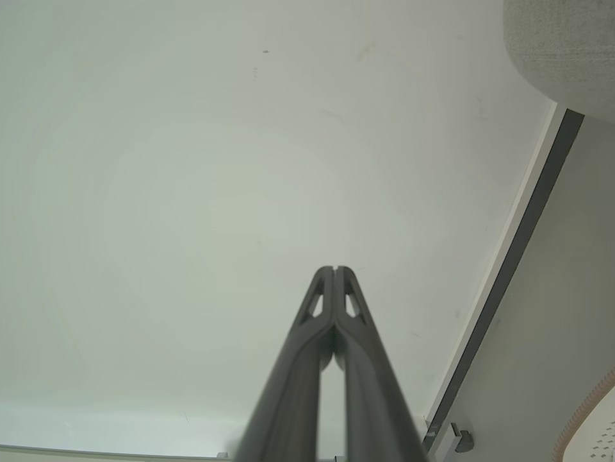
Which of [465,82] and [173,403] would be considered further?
[173,403]

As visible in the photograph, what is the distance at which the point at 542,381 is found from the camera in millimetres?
580

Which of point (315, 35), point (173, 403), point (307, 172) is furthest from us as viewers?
point (173, 403)

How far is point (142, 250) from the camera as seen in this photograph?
2.333 ft

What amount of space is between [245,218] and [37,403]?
36.90 inches

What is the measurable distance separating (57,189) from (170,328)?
389 mm

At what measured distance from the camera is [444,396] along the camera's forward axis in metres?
0.911

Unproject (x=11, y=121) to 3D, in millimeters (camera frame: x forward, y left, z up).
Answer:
(591, 521, 192)

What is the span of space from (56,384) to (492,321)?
1.245m

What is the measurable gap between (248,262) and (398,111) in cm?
43.8

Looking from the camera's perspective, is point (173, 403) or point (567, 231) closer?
point (567, 231)

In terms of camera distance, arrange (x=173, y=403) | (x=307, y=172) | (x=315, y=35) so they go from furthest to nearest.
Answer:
(x=173, y=403), (x=307, y=172), (x=315, y=35)

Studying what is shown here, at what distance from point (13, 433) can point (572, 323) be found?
1.478 metres

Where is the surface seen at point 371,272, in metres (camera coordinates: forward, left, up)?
(0.721, -0.150, -0.097)

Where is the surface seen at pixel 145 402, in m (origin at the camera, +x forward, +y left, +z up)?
(0.951, 0.494, -0.519)

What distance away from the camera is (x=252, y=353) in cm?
85.1

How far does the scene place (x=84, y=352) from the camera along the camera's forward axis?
85.4 cm

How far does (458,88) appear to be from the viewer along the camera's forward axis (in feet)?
1.782

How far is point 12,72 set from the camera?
55.6 cm

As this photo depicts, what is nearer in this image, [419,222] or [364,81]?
[364,81]

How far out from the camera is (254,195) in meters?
0.648

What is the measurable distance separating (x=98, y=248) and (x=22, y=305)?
28.5 centimetres

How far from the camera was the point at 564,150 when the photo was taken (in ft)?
1.882
